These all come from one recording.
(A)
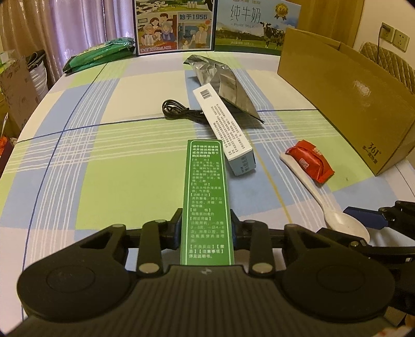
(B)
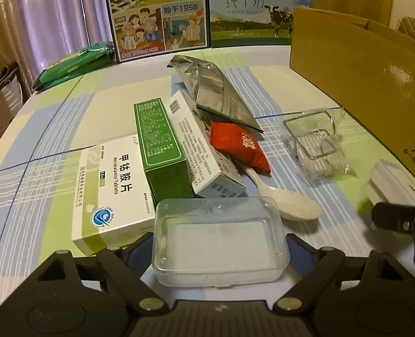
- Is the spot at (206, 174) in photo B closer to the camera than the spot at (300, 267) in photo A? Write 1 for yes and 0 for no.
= 0
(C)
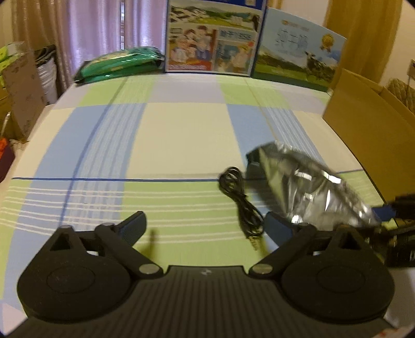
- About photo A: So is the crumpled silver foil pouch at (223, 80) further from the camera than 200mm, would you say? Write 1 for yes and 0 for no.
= 1
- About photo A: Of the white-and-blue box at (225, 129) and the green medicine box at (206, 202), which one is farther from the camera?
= white-and-blue box
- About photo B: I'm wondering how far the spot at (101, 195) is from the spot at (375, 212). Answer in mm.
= 212
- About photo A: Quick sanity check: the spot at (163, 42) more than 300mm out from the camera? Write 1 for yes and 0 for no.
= 1
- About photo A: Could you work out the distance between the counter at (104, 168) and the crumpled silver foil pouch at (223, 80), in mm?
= 195
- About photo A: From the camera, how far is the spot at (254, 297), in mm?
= 47
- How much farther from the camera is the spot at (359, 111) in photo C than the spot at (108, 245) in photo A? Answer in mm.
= 198
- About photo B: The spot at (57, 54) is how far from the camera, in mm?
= 1154
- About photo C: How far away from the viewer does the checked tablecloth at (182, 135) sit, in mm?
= 274
